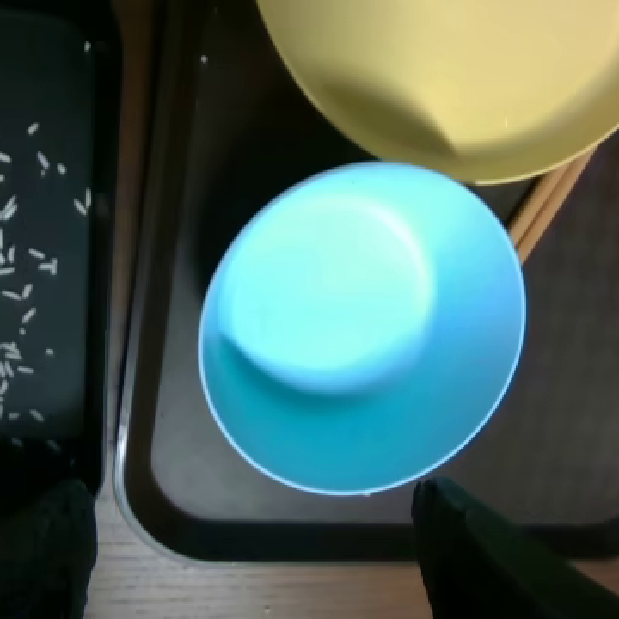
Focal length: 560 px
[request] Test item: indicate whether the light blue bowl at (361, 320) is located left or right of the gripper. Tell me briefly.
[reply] Relative to the end effector, the light blue bowl at (361, 320) falls on the right.
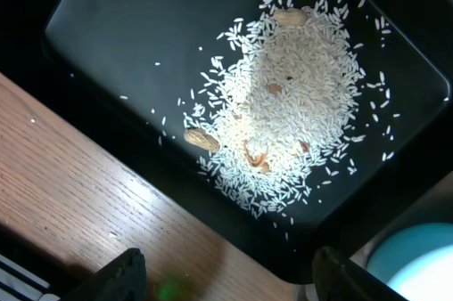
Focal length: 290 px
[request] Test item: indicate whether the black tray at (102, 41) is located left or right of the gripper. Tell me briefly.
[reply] Relative to the end effector, the black tray at (102, 41) falls on the left.
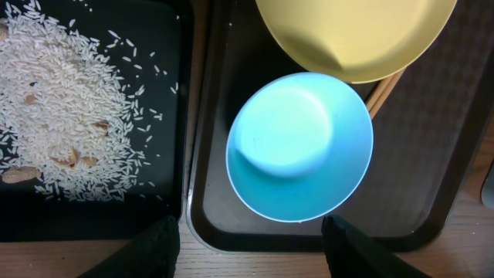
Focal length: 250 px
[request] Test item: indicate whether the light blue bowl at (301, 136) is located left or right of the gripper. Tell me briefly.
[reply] Relative to the end effector, the light blue bowl at (301, 136) falls on the right.
